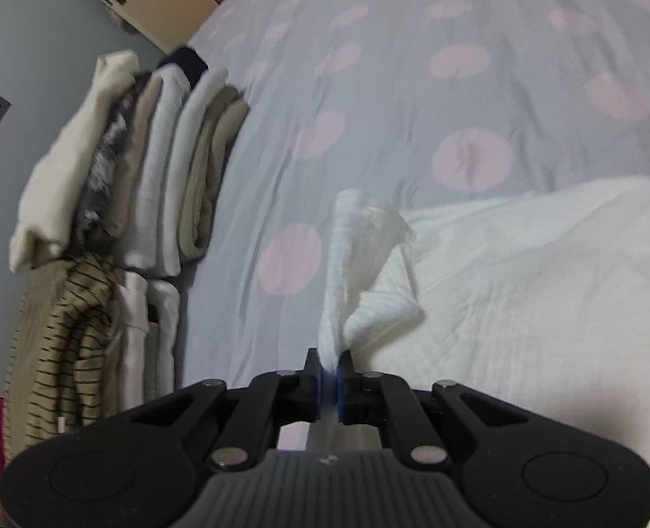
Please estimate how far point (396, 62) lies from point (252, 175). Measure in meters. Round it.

around 0.23m

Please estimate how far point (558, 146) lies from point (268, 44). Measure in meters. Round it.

around 0.58m

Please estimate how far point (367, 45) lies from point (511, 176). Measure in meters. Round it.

around 0.30m

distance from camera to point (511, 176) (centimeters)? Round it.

around 24cm

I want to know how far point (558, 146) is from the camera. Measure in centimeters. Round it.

around 22cm

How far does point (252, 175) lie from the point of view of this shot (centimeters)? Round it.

around 40cm

